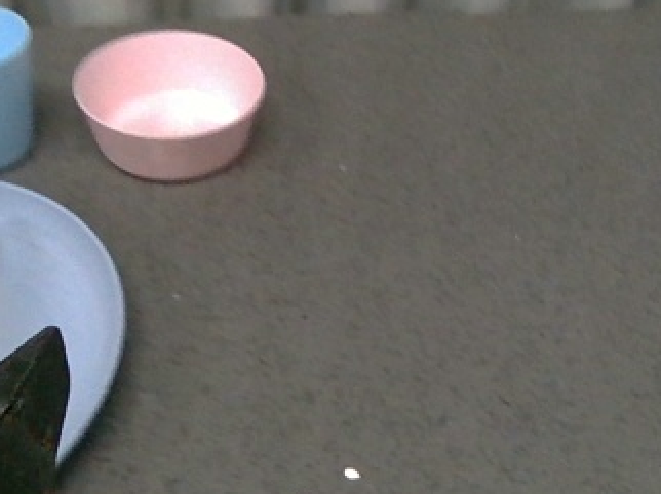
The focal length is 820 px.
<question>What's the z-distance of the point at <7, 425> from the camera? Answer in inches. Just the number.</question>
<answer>3.3</answer>
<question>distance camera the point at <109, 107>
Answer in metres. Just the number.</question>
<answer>0.537</answer>
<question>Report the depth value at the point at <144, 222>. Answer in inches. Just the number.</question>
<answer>19.0</answer>
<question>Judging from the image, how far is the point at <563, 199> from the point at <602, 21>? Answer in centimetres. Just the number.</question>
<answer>27.2</answer>
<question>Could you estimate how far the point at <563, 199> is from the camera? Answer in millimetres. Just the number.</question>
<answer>528</answer>
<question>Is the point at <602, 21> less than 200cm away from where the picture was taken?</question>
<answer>yes</answer>
